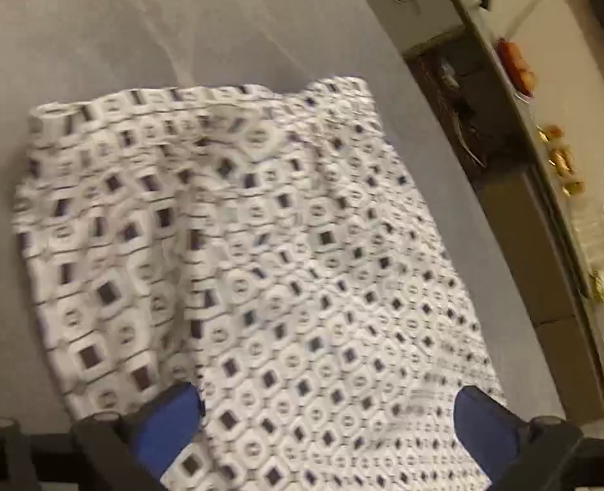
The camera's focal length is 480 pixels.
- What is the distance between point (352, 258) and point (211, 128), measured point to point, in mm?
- Around 95 mm.
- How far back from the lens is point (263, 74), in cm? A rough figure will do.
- Around 26 cm.
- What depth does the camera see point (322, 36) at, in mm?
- Around 332 mm.
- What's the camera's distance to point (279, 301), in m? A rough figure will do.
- Around 0.20 m.
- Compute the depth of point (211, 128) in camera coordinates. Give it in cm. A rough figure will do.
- Around 19 cm.
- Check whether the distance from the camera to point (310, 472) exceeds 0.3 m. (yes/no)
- No.
